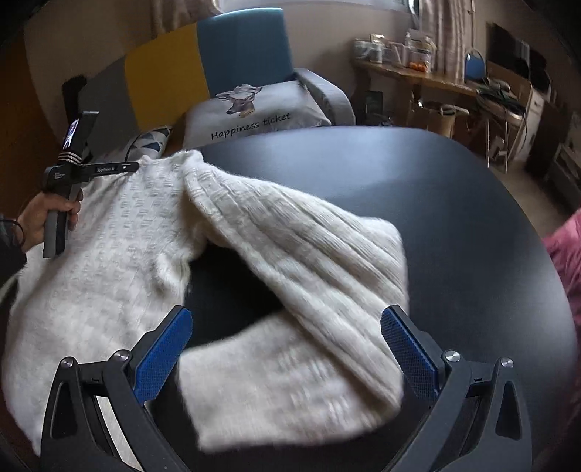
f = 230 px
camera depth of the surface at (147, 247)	20.5 cm
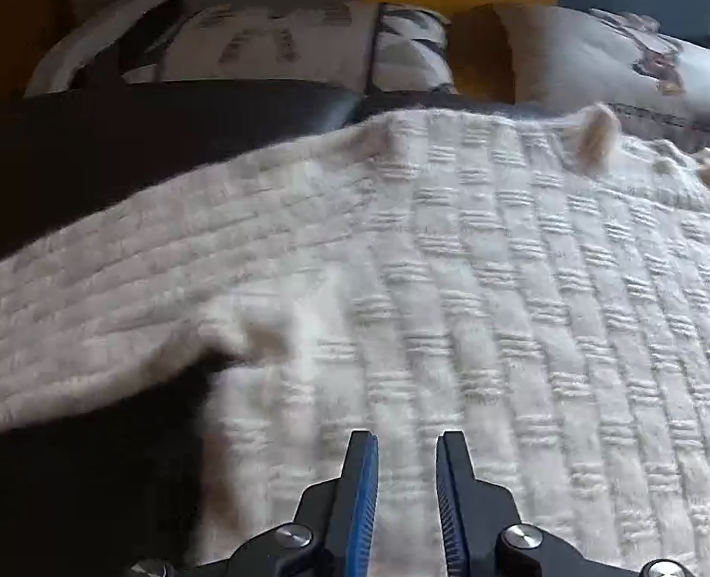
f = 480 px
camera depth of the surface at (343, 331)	18.5 cm
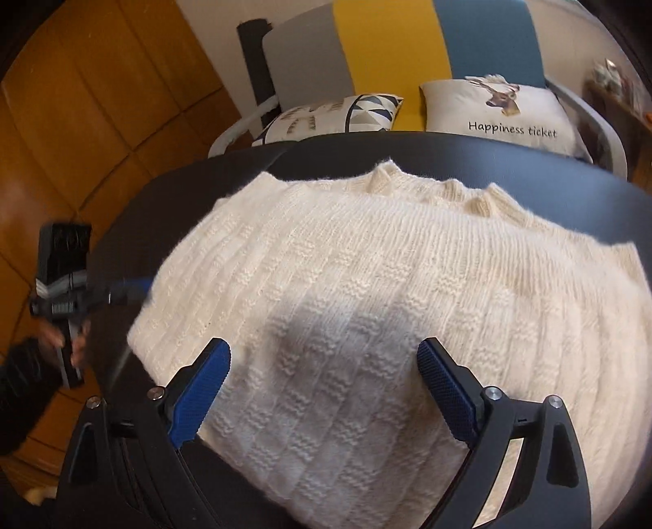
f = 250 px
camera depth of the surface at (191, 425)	6.5 cm
